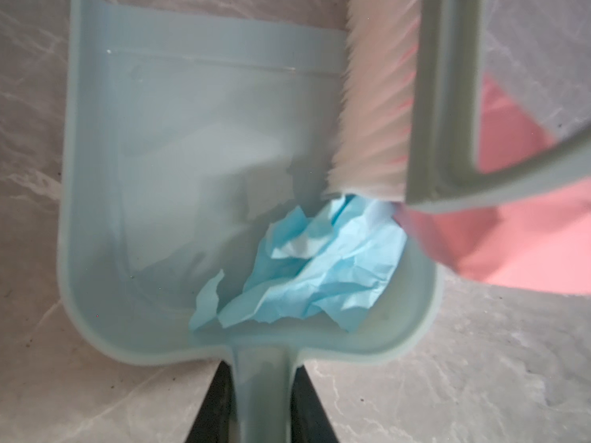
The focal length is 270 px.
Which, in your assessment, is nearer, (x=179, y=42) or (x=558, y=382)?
(x=179, y=42)

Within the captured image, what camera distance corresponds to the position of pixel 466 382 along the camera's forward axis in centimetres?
14.6

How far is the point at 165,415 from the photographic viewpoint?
114mm

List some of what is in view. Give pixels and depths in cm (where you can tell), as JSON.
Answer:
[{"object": "pink scrap", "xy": [532, 236], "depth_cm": 6.1}, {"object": "light blue paper scrap", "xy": [318, 269]}, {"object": "grey-blue dustpan", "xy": [198, 175], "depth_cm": 10.1}]

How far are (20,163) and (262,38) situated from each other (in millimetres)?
102

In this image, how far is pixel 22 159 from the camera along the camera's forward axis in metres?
0.088

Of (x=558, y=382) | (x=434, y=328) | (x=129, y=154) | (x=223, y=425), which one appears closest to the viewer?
(x=223, y=425)

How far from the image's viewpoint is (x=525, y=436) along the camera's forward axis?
0.159 m

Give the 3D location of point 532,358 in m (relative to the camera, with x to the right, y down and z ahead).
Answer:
(0.118, 0.065, 0.152)

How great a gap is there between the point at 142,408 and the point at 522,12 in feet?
0.739

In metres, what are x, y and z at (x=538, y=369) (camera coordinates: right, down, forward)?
(0.122, 0.070, 0.154)

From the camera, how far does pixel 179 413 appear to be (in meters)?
0.115

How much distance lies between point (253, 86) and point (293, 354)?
91mm

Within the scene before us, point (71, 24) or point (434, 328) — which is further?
point (434, 328)

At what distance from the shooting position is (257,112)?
104 mm

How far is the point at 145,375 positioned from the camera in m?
0.109

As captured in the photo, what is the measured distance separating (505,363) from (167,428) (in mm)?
167

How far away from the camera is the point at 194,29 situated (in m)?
0.095
